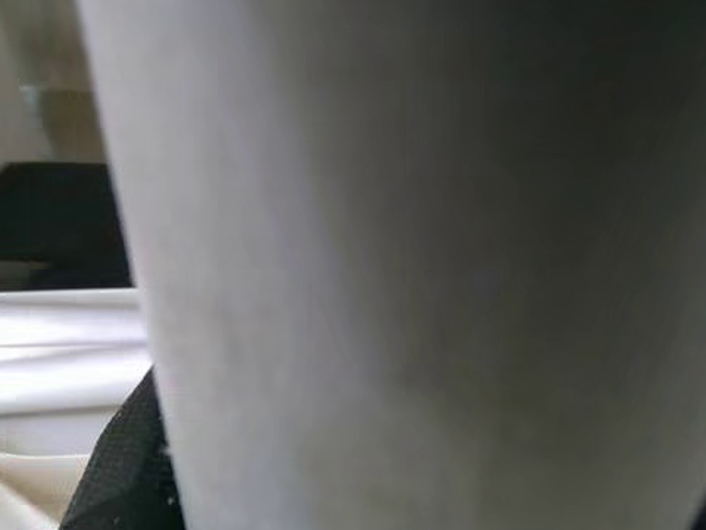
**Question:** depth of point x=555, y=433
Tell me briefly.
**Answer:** 2.2in, roughly.

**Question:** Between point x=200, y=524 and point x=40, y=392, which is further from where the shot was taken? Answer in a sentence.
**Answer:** Point x=40, y=392 is the more distant one.

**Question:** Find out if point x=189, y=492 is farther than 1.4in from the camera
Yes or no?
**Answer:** yes

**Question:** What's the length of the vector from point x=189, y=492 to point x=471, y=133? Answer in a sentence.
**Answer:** I get 1.9in.

